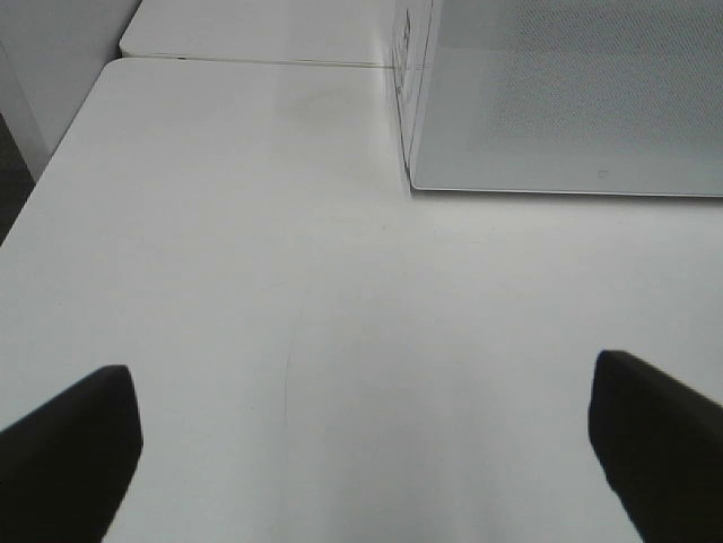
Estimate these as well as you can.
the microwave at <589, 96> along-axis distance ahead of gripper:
36.4 centimetres
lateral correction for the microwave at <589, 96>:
right: 19.1 centimetres
